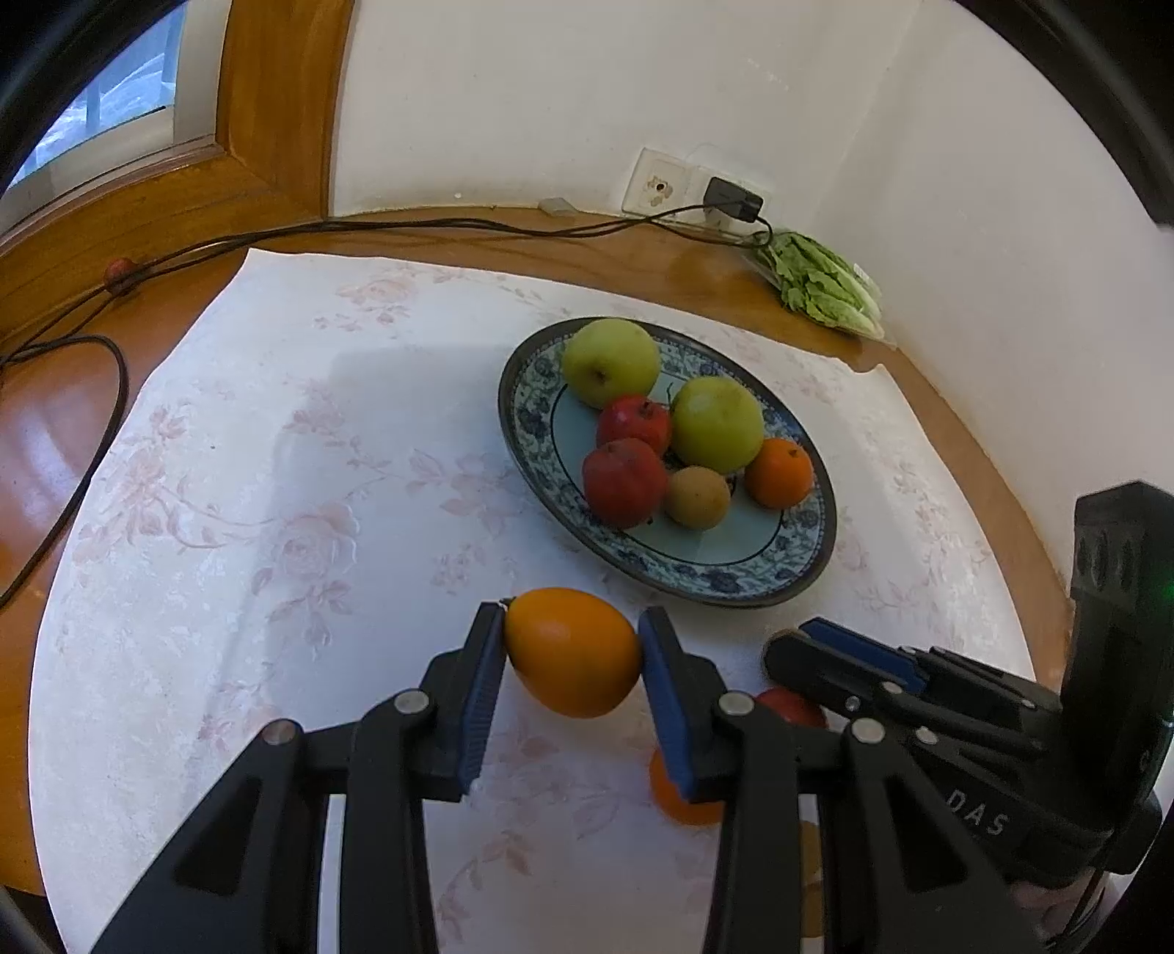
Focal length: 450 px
<question>Comparing closeness to the camera, which of these claims is accurate: the round orange located at (572, 647) is nearer or the red fruit located at (625, 478) is nearer?
A: the round orange is nearer
B: the red fruit is nearer</question>
<answer>A</answer>
<question>Moving straight from the camera at a steady speed, which of the round orange located at (572, 647) or the red fruit located at (625, 478) would be reached later?
A: the red fruit
B: the round orange</question>
<answer>A</answer>
